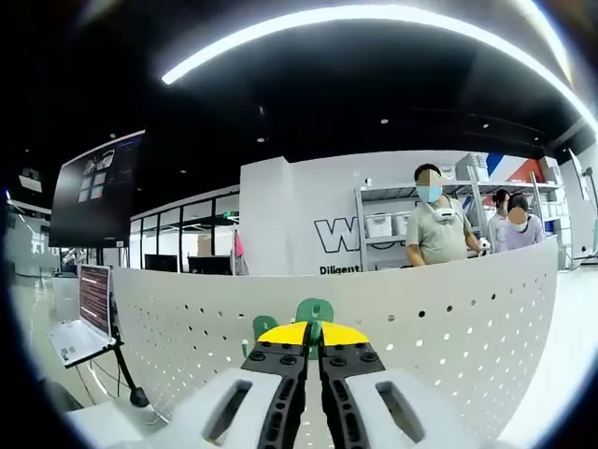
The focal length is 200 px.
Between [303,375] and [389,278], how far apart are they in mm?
99

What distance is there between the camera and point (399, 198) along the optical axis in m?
2.515

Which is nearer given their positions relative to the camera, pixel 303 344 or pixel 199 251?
pixel 303 344

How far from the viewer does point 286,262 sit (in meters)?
2.551

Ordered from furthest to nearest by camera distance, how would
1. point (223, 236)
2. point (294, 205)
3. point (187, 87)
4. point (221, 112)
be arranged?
point (223, 236), point (294, 205), point (221, 112), point (187, 87)

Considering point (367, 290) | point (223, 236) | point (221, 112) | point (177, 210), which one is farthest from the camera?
point (177, 210)

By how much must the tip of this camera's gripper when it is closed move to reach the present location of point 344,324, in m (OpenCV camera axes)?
(0.015, 0.018, 0.013)

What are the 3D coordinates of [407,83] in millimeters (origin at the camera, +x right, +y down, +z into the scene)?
(1101, -1654, 1583)

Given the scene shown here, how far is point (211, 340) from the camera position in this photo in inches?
6.47

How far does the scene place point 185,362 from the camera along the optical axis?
0.171 m

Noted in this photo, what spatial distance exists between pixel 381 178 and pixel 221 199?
3.028m

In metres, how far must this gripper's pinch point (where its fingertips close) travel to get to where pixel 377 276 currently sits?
0.046

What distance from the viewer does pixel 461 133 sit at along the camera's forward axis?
7.115 feet

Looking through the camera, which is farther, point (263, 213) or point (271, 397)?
point (263, 213)

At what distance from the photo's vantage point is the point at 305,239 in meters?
2.717

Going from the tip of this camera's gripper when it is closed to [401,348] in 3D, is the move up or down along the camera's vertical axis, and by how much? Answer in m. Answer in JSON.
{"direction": "down", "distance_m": 0.041}

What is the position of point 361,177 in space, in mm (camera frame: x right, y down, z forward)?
(718, -745, 2681)

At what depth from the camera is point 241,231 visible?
2.706 meters

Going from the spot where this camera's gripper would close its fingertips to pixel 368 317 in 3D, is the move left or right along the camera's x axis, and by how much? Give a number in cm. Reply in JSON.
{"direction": "right", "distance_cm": 3.3}

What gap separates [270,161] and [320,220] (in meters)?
1.160

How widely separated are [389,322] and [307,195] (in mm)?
2726

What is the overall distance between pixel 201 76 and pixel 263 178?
171.9 cm

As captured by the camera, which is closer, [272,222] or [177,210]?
[272,222]

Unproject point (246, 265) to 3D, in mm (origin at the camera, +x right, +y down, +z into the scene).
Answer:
(-881, 485, 2585)

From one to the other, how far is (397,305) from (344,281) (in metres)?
0.047

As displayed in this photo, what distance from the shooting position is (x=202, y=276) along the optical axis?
173mm

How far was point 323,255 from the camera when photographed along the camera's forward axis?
264.0cm
